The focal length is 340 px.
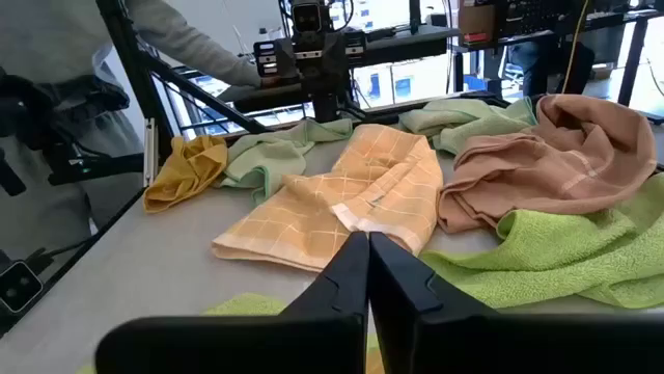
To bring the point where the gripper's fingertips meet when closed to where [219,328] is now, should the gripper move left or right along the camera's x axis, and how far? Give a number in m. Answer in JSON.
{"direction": "left", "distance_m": 0.022}

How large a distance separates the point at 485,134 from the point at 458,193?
19.0 centimetres

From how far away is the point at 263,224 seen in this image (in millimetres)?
413

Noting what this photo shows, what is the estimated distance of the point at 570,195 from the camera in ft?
1.197

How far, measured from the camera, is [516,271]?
0.947 ft

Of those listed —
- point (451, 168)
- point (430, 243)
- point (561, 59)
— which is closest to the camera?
point (430, 243)

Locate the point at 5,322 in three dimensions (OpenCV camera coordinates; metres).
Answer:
(-0.347, 0.142, 0.353)

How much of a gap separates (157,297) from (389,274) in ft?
1.201

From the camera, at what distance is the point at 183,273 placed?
0.389m

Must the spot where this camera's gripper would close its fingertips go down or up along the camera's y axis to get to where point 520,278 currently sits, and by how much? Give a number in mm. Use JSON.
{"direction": "down", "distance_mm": 58}

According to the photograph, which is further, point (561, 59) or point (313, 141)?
point (561, 59)

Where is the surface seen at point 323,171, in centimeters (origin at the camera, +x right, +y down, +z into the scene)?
(-2.0, -2.8, 58.9)

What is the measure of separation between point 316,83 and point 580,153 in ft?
1.585

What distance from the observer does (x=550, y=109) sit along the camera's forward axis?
458 mm

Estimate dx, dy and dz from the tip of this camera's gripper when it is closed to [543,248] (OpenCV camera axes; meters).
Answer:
(0.166, 0.033, 0.173)

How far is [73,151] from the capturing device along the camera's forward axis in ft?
2.519

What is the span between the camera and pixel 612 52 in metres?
2.538

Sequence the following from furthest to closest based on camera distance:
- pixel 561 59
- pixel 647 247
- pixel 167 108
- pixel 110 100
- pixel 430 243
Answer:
pixel 561 59 > pixel 110 100 > pixel 167 108 > pixel 430 243 > pixel 647 247

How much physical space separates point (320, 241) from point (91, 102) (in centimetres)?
81.6

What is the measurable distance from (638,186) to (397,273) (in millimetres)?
370

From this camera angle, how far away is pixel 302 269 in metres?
0.365

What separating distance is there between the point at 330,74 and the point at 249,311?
0.525 m

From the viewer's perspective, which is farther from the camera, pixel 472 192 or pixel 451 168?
pixel 451 168

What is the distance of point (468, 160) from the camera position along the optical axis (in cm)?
47.1

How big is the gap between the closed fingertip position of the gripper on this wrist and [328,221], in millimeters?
277

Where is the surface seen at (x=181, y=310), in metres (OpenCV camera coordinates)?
(-0.156, 0.124, 0.340)

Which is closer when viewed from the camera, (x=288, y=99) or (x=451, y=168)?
(x=451, y=168)
